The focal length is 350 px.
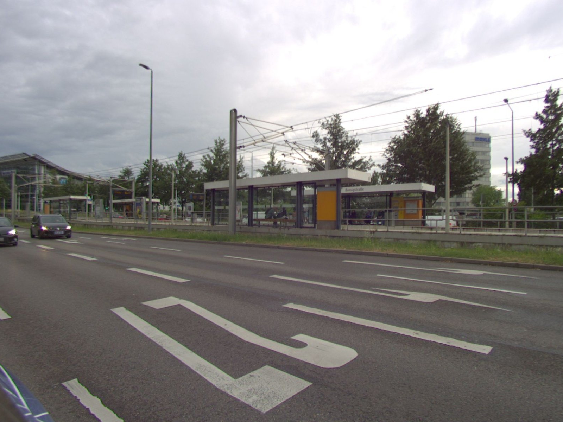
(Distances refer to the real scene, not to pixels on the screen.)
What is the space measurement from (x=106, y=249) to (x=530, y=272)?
630 inches

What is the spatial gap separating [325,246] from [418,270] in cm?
534

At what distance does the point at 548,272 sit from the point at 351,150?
36218 mm

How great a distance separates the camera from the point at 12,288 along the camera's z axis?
740 cm

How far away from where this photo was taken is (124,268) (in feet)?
32.8

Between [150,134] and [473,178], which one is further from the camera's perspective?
[473,178]

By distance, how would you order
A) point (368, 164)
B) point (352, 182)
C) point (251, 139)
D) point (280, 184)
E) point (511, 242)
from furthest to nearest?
1. point (368, 164)
2. point (251, 139)
3. point (280, 184)
4. point (352, 182)
5. point (511, 242)

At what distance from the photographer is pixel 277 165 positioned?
175 feet

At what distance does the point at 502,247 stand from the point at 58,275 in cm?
1308

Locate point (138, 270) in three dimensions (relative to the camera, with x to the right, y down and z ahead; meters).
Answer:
(-3.89, 1.57, 9.65)

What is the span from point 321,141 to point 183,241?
2905cm

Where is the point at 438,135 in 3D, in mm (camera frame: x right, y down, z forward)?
(15647, -7276, 34452)

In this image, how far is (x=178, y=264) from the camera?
10.6 metres

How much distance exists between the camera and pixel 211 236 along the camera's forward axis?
61.9 feet

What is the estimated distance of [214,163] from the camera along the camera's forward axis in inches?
2249

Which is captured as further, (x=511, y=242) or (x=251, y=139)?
(x=251, y=139)

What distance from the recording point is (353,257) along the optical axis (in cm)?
1142

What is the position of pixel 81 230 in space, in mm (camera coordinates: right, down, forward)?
(-19891, 1887, 35562)

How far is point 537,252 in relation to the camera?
10101 millimetres

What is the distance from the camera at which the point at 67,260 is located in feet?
40.1

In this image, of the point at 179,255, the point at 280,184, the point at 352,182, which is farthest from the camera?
the point at 280,184

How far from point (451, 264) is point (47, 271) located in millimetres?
11122

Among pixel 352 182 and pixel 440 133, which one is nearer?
pixel 352 182
